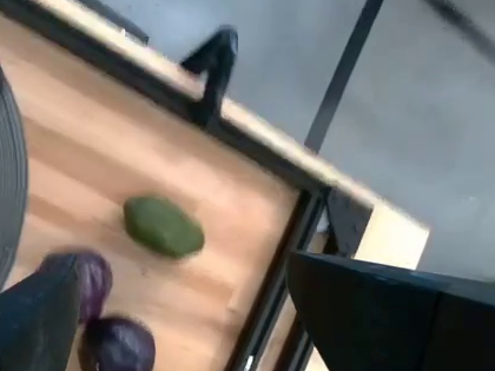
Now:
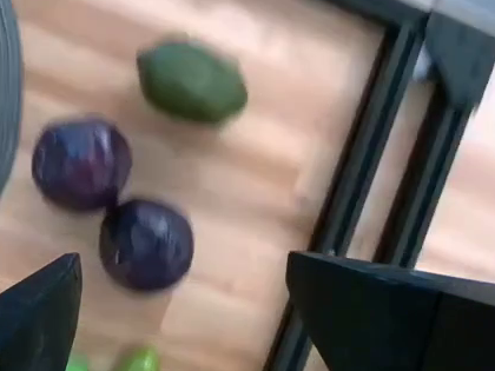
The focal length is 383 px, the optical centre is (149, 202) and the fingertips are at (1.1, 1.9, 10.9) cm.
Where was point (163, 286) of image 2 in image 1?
out of view
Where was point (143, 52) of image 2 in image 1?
[130, 200]
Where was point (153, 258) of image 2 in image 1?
[126, 368]
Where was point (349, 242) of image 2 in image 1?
[265, 344]
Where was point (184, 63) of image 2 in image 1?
[161, 216]
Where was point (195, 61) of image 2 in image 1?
[168, 214]
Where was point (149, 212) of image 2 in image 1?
[124, 329]
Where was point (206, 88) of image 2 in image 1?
[176, 237]
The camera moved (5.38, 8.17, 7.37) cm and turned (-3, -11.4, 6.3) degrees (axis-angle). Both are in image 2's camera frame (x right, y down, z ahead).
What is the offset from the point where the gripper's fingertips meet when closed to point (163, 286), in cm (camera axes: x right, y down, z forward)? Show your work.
Match in image 1: out of view, so can't triangulate
Estimated depth ≈ 24.4 cm
Right of the camera = (x - centre x) * depth / focal length = (163 - 149) * 24.4 / 383 = 0.9 cm
Down from the camera = (y - centre y) * depth / focal length = (286 - 202) * 24.4 / 383 = 5.4 cm
Offset = (right, down, depth) - fingertips = (0.9, 5.4, 24.4) - (1.1, 1.9, 10.9) = (-0.2, 3.5, 13.5) cm
Would closing now pinch that exact spot? no
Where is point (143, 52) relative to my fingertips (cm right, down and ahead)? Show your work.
Match in image 1: (130, 200)
Lens distortion: small
With the camera's turn undone = (130, 200) rotated by (3, 11.4, -6.3) degrees = (205, 178)
Disparity in y = 178 - 52 = 126 px
Pixels from centre = 178 - 202 = -24 px
Depth = (focal length * move down - pixels from centre * move ahead) / disparity = (383 * 8.17 - (-24) * 7.37) / 126 = (3129.11 - (-176.88)) / 126 = 3305.99 / 126 = 26.2 cm
Right of the camera = (x - centre x) * depth / focal length = (143 - 149) * 26.2 / 383 = -0.4 cm
Down from the camera = (y - centre y) * depth / focal length = (52 - 202) * 26.2 / 383 = -10.3 cm
Offset = (right, down, depth) - fingertips = (-0.4, -10.3, 26.2) - (1.1, 1.9, 10.9) = (-1.5, -12.2, 15.3) cm
Would closing now pinch that exact spot? no
